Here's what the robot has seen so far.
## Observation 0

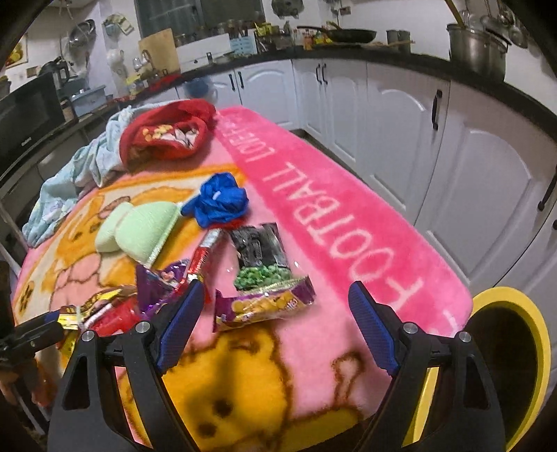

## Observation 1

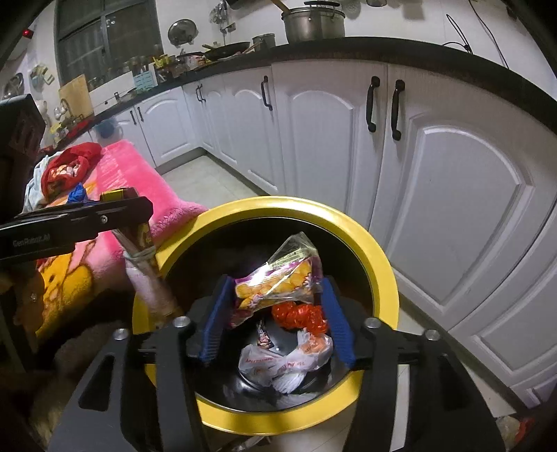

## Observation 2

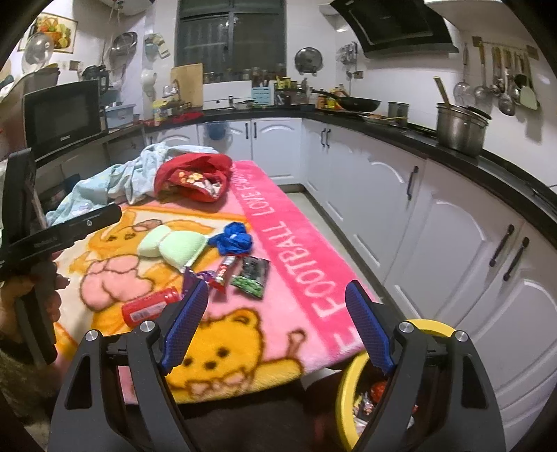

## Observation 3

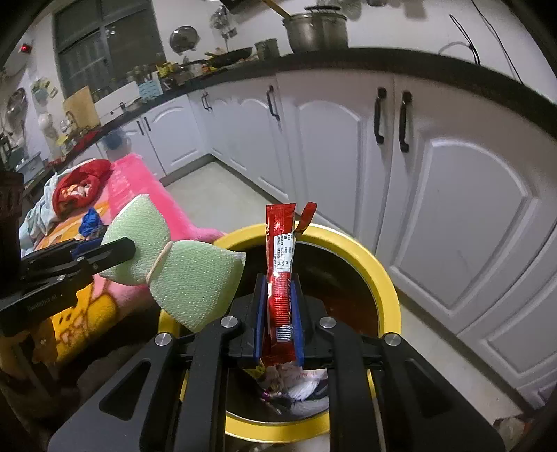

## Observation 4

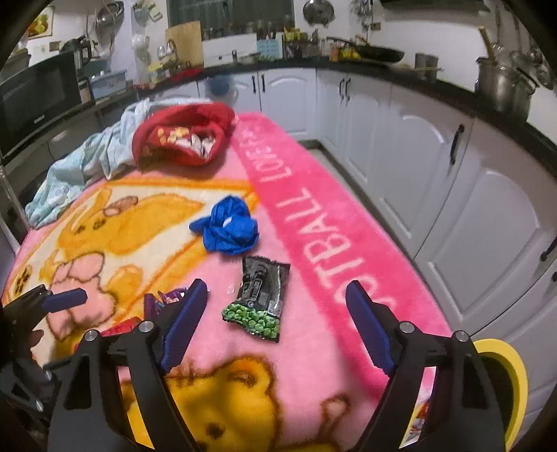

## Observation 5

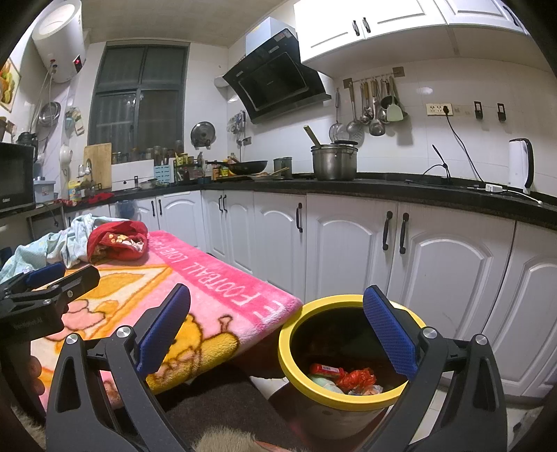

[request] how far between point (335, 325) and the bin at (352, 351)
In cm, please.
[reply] Best guess: 10.0 cm.
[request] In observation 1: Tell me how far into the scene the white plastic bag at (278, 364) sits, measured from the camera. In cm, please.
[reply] Its depth is about 30.6 cm.
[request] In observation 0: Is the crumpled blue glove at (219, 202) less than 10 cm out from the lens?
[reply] no
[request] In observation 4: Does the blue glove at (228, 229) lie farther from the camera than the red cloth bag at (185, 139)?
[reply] no
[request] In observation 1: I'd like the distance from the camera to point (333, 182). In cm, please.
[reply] Roughly 60.8 cm from the viewpoint.
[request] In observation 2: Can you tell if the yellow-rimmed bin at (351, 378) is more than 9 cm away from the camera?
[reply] yes
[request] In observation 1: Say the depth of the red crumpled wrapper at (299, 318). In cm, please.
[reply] Around 36.5 cm.
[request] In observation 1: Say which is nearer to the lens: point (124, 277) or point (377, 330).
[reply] Closer: point (377, 330)
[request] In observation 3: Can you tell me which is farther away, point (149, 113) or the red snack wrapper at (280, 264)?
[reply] Point (149, 113).
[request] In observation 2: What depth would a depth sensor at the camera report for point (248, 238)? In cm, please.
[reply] The camera is 36.4 cm from point (248, 238).
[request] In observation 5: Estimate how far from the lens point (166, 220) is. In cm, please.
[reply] Estimated at 163.1 cm.
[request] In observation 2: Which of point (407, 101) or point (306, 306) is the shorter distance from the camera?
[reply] Point (306, 306), by the look of it.
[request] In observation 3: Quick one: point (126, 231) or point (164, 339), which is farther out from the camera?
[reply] Point (126, 231) is deeper.
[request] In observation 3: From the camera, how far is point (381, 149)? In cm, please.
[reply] It's about 41.2 cm away.
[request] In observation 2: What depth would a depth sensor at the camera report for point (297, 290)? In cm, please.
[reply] The depth is 30.6 cm.
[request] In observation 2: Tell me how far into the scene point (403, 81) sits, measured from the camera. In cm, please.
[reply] About 102.2 cm.
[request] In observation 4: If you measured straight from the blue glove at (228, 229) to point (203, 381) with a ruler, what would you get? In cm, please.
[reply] It comes to 14.6 cm.
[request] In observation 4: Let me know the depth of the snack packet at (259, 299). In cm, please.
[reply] It's roughly 16.7 cm from the lens.
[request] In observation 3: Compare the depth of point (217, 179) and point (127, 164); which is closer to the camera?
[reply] Point (127, 164) sits closer.
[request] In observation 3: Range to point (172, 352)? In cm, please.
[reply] Roughly 6.0 cm from the viewpoint.
